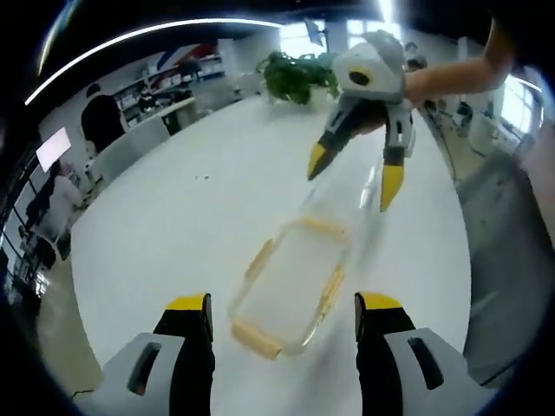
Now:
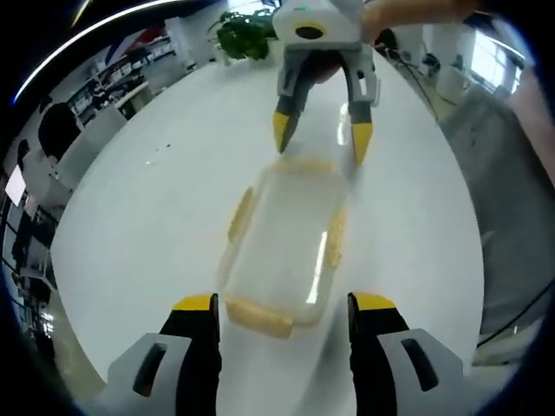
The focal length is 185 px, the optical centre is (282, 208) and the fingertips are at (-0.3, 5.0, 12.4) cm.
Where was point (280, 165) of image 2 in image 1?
[300, 221]
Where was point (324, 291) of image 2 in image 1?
[311, 331]
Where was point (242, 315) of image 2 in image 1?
[243, 335]
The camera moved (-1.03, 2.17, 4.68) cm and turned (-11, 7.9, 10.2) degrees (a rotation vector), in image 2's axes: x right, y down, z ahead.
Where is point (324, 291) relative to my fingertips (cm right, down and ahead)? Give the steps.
Same point in image 1: (311, 331)
Lens distortion: too large to triangulate
Estimated depth ≈ 15.3 cm
Right of the camera ≈ 3.8 cm
Down from the camera ≈ 7.6 cm
From the fingertips = (right, down, depth) − fingertips = (3.8, 7.6, 15.3) − (-0.3, 5.0, 12.4) = (4.1, 2.6, 2.9) cm
If I closed now, would that point be between the fingertips? no
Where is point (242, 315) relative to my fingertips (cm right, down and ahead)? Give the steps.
Same point in image 1: (243, 335)
Lens distortion: too large to triangulate
Estimated depth ≈ 14.9 cm
Right of the camera ≈ -3.8 cm
Down from the camera ≈ 10.0 cm
From the fingertips = (right, down, depth) − fingertips = (-3.8, 10.0, 14.9) − (-0.3, 5.0, 12.4) = (-3.5, 5.0, 2.5) cm
If I closed now, would that point be between the fingertips? no
